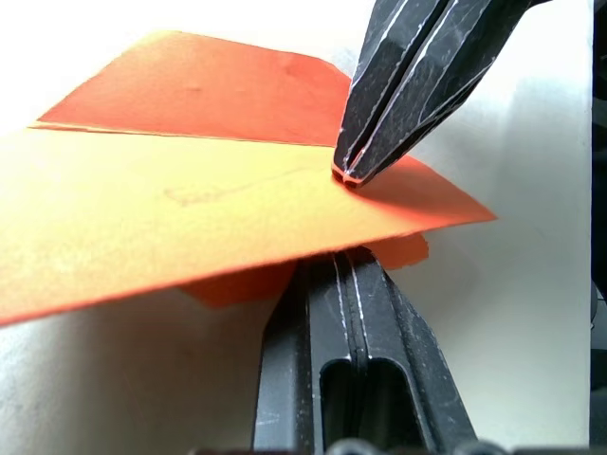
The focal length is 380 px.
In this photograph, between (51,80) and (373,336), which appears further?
(51,80)

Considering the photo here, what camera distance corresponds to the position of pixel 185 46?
0.390 feet

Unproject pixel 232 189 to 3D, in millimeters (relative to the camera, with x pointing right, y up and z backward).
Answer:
(-15, 8, -81)

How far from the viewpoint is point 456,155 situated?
0.487 ft

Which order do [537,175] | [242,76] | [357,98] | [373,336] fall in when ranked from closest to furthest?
[373,336] → [357,98] → [242,76] → [537,175]

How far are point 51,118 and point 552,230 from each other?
0.556 ft

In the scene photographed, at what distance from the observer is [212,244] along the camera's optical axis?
0.221 ft

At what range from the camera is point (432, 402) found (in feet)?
0.18

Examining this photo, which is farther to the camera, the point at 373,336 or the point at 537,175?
the point at 537,175

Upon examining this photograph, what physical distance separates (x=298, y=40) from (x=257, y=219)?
4.12 inches

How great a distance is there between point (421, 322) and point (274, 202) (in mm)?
38

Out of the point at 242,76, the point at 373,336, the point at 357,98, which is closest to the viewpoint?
the point at 373,336

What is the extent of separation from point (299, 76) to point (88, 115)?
0.07 metres

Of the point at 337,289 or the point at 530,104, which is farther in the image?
the point at 530,104

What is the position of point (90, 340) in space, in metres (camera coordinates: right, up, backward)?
(-0.046, -0.025, -0.080)

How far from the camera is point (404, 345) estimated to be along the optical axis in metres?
0.06

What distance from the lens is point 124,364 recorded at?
0.08m

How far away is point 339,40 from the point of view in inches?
6.22

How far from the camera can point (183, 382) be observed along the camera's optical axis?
0.08 metres

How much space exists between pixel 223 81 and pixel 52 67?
46 mm

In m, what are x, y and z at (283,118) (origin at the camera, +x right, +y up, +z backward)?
(-0.006, 0.034, -0.116)

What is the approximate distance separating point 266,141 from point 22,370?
7.7 cm

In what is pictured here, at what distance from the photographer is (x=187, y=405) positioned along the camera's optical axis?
7.9 centimetres
